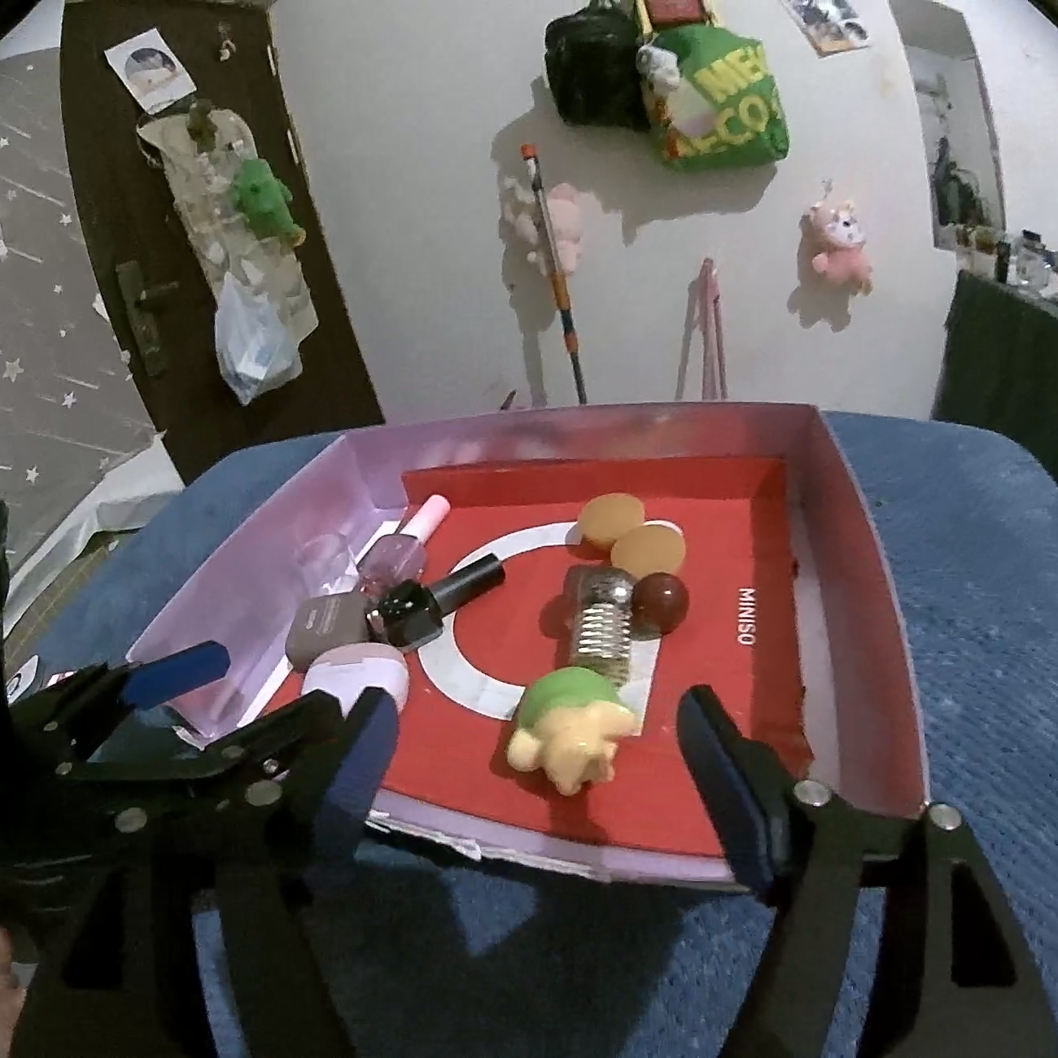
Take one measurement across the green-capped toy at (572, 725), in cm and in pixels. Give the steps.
True span ~ 4.0 cm
Edges: (548, 776), (598, 674)
Span in pixels = sqrt((598 - 548)**2 + (776 - 674)**2) = 114 px
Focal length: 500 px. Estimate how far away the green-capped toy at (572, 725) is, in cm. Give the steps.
Depth = focal length * true span / span in pixels = 500 * 4.0 / 114 = 17.5 cm
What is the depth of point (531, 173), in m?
0.915
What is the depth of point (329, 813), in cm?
7.1
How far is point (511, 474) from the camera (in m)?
0.316
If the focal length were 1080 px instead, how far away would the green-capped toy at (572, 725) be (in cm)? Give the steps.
Depth = focal length * true span / span in pixels = 1080 * 4.0 / 114 = 37.9 cm
